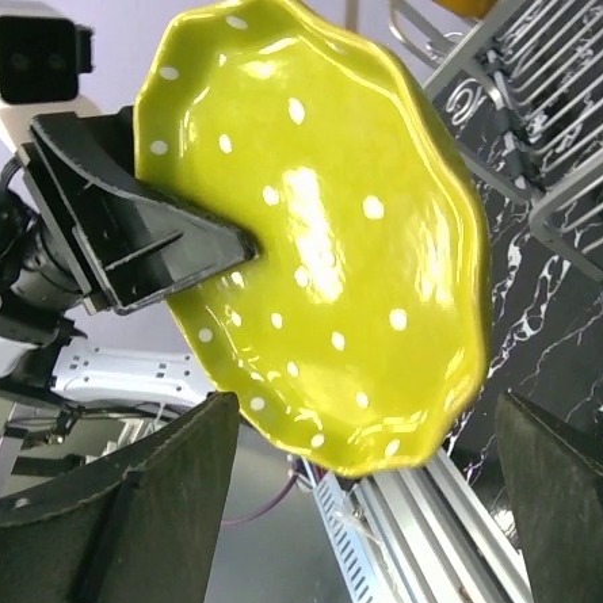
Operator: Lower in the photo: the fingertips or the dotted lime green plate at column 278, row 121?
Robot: the fingertips
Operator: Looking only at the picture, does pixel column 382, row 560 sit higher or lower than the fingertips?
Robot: lower
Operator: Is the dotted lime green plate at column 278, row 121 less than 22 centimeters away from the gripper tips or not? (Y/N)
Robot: Y
